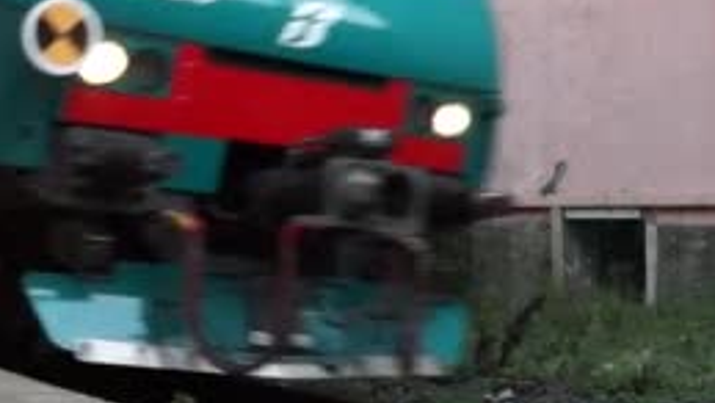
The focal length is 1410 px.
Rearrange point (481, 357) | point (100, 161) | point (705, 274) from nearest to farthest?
1. point (100, 161)
2. point (481, 357)
3. point (705, 274)

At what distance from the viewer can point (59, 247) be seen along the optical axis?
15.8 feet

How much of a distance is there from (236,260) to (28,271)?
76cm

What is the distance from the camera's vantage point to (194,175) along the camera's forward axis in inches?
196

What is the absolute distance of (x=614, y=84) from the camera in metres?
10.0

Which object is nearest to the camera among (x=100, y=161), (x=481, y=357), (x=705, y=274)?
(x=100, y=161)

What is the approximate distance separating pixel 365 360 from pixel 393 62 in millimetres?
1145

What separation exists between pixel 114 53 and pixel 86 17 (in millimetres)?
158

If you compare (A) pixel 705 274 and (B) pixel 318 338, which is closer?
(B) pixel 318 338

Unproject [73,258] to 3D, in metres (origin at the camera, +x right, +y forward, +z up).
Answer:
(-0.97, 4.76, -0.19)

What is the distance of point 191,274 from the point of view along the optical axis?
4.70m

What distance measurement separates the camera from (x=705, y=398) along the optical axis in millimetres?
6299

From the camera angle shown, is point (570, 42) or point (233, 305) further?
point (570, 42)

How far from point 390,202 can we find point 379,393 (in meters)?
1.53

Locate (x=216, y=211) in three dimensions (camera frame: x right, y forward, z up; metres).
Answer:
(-0.52, 5.16, -0.04)

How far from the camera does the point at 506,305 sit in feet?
31.2

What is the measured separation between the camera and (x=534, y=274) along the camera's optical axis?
10454mm

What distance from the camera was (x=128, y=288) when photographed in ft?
16.0

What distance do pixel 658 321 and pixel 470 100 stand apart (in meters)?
3.17

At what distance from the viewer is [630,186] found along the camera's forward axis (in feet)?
32.4

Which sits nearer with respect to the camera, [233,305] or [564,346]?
[233,305]

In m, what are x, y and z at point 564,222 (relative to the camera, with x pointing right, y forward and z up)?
(1.49, 10.28, -0.15)

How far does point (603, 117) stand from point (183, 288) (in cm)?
590
